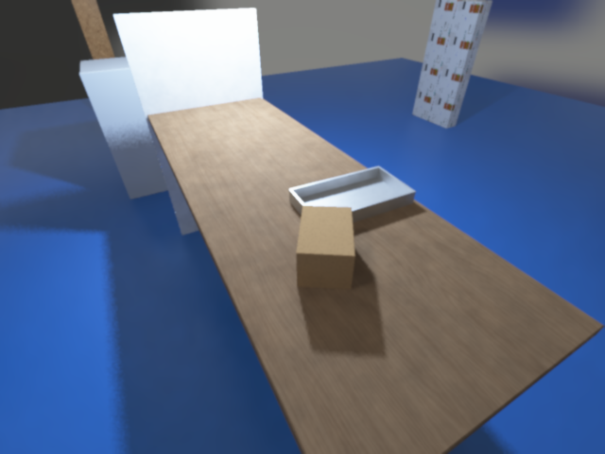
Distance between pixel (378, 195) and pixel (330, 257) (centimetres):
36.9
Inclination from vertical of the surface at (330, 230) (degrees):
90
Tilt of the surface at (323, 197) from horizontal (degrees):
1
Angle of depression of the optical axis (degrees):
38
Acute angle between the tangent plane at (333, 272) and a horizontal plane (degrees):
90
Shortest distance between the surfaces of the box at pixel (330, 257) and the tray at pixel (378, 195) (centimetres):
1.1
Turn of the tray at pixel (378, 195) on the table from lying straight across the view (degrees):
26
